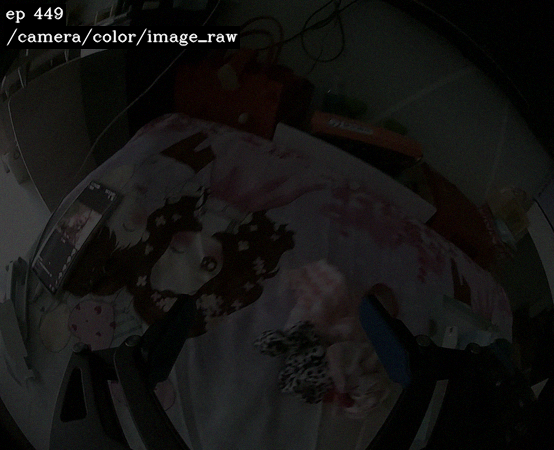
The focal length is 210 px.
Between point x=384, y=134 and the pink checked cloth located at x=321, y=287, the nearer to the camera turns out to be the pink checked cloth located at x=321, y=287.
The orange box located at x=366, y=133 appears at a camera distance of 34.8 centimeters.
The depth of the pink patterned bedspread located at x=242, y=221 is 26.9 centimeters.
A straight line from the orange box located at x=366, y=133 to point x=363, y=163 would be 6.6 centimeters long.
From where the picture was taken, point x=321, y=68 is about 49.0 centimeters away.
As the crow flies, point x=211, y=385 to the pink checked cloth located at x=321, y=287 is 14.4 centimeters.
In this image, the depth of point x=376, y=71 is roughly 44.2 centimeters.
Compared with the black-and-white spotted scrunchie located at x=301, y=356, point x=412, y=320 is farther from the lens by 8.9 centimeters.
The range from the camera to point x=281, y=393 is 16.4 centimeters.
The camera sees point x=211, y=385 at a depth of 15.5 centimeters.
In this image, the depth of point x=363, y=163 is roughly 39.4 centimeters.
